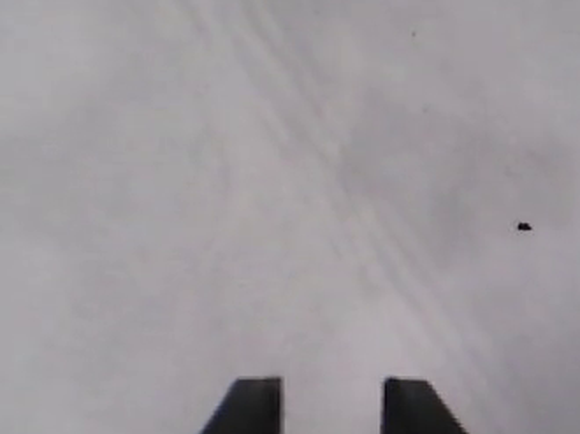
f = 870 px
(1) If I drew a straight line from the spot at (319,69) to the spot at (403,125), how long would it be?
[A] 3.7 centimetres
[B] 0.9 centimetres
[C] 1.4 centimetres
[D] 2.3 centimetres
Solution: A
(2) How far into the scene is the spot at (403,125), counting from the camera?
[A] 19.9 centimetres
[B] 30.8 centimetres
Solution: B
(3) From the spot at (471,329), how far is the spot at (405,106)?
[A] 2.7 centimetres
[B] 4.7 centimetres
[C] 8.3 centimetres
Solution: C
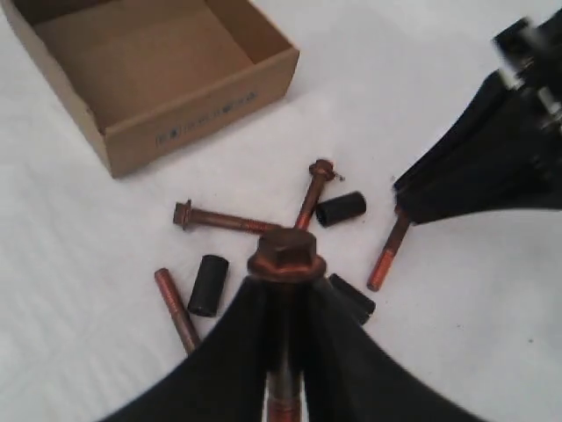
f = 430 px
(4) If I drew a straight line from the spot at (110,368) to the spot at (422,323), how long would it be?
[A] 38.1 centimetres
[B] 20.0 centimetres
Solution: B
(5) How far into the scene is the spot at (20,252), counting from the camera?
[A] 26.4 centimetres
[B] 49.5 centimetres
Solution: A
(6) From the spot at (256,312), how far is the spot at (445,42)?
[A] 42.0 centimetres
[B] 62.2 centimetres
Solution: A
